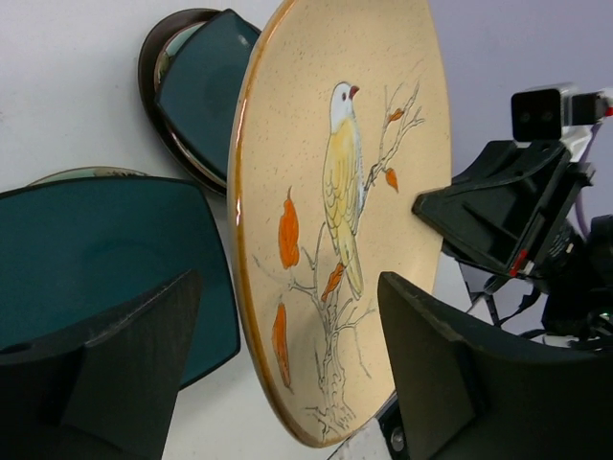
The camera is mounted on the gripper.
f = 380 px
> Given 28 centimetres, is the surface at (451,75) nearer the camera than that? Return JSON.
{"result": false}
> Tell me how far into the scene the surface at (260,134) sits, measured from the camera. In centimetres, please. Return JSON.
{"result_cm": 10.9}
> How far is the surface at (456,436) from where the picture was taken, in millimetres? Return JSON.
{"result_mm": 76}
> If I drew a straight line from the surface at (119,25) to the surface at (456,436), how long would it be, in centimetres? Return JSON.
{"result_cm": 43.7}
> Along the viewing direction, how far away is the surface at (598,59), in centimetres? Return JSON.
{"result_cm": 53.5}
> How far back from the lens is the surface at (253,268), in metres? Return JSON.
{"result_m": 0.108}
